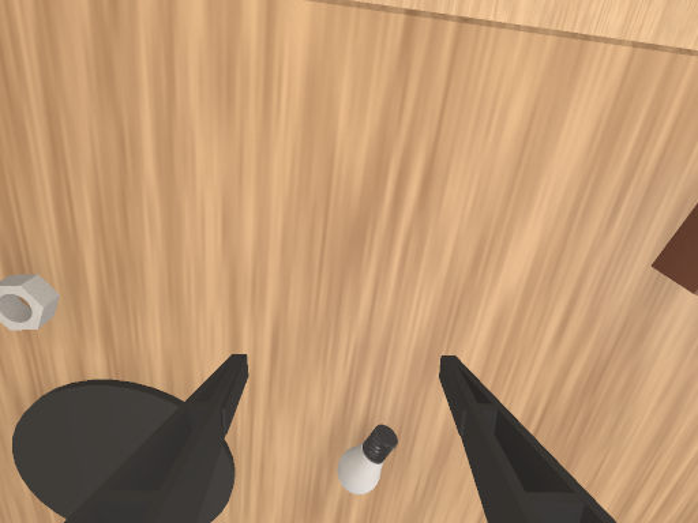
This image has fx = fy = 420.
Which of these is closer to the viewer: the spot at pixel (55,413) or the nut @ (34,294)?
The nut @ (34,294).
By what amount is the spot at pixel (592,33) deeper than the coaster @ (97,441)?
68.7 centimeters.
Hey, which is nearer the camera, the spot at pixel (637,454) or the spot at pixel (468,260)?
The spot at pixel (468,260).
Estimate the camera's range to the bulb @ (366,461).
18.6 centimeters.
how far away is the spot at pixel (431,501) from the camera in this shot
21.8 centimeters.
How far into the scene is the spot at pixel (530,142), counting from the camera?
14.5 centimeters.
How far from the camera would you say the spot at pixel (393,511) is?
22.2 centimeters.
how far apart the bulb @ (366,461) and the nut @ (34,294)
14.9 centimeters.
